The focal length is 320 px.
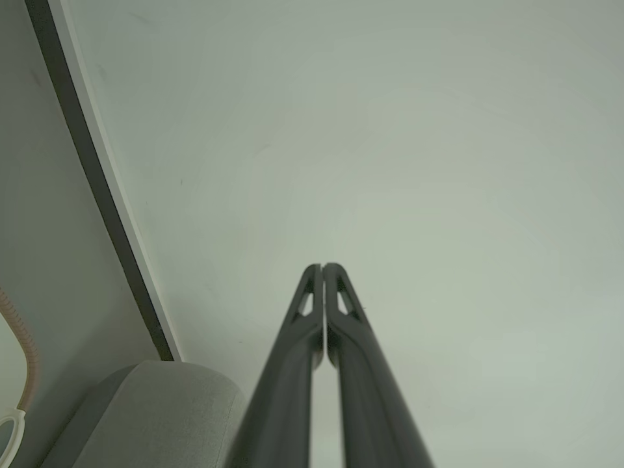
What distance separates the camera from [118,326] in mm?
759

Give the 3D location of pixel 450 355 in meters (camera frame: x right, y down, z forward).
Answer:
(0.394, 0.346, 0.878)

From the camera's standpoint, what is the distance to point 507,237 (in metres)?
0.683

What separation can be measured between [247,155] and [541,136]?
546 millimetres

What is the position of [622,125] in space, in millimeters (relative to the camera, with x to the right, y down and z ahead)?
(564, -199, 553)

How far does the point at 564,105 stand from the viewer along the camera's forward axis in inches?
21.52

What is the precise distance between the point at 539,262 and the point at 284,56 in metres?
0.694

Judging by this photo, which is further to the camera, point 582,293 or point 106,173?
point 582,293

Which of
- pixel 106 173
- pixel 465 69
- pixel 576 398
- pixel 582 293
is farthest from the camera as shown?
pixel 576 398

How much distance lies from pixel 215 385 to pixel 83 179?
502 mm

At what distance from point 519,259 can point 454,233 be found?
176 millimetres

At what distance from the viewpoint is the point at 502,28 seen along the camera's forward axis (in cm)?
50.0

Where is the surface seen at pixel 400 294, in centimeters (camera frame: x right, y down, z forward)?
(22.0, 14.8, 77.7)

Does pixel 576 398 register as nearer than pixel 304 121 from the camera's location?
No

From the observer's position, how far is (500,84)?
53.9cm

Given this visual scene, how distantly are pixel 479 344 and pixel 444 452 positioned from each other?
0.597 metres

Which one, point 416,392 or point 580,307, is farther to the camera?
point 416,392

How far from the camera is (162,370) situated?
65.5 cm

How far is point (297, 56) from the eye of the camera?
53.5 cm

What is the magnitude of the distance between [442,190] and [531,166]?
16.8cm

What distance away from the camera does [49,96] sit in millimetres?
569

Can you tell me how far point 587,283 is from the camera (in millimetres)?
728

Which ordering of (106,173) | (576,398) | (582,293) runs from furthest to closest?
(576,398), (582,293), (106,173)
